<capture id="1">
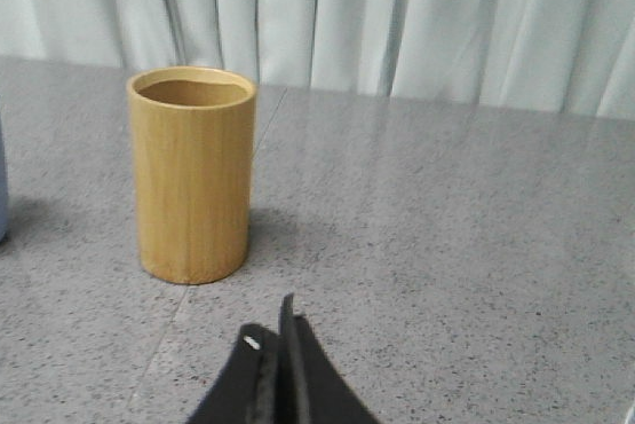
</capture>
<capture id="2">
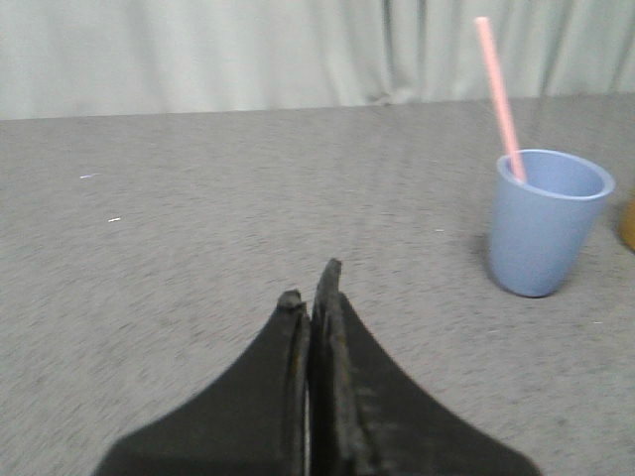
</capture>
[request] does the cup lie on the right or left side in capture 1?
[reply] left
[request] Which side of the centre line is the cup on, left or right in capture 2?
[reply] right
